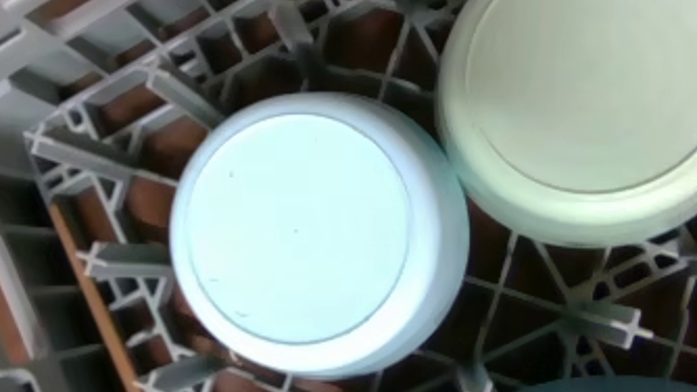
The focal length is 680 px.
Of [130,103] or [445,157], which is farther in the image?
[130,103]

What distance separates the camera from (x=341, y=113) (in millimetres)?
235

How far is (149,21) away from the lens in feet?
1.051

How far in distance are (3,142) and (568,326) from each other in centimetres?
27.5

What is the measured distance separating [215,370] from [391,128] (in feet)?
0.497

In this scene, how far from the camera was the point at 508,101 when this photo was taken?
0.757ft

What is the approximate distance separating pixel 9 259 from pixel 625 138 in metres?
0.247

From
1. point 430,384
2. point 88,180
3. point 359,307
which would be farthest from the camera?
point 88,180

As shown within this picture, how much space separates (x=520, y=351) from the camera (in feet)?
0.991

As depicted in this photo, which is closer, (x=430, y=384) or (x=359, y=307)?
(x=359, y=307)

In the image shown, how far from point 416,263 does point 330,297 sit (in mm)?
31

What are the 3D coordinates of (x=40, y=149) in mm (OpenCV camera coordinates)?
(-125, -19, 267)

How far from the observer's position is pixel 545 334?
300 millimetres

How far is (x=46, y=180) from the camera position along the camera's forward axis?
333mm

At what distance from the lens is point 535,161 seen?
0.746 ft

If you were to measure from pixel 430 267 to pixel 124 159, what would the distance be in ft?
0.565

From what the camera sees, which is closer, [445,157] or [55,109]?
[445,157]

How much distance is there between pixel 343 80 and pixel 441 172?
0.346ft

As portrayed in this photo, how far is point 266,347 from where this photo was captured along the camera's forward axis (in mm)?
233

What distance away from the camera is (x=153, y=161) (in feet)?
1.123

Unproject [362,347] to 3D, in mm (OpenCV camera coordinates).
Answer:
(4, 51, 228)

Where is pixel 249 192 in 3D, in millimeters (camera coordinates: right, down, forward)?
(-35, -1, 237)

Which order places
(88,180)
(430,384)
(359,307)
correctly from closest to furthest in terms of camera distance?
(359,307) → (430,384) → (88,180)
